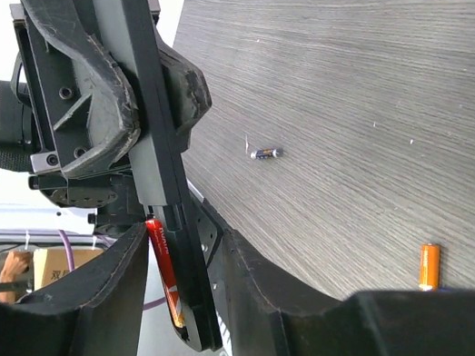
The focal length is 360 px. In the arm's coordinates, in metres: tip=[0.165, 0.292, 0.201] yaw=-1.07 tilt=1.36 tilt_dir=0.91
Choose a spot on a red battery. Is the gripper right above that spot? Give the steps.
Red battery: pixel (163, 276)
Spot straight below the gripper: (429, 248)
Offset right in the picture ~ 0.006 m, ignoring height (the point only appears left of the landing spot because of the viewpoint)
Offset up in the picture ~ -0.019 m
Picture right, in the arm's axes = (cos(yaw), sin(yaw)) = (cos(-1.07), sin(-1.07)) = (0.480, -0.877)
Picture up, in the arm's axes = (-sin(yaw), cos(yaw)) = (0.877, 0.480)
Move = offset right * picture right + offset up * picture up = 0.006 * (0.480, -0.877) + (-0.019) * (0.877, 0.480) = (-0.014, -0.014) m
Goal = tip + move = (0.165, 0.292) + (-0.014, -0.014) = (0.151, 0.278) m
Length of the move = sqrt((-0.014)**2 + (-0.014)**2) = 0.01980 m
Lined up (within 0.02 m)? 0.01980 < 0.02, so yes
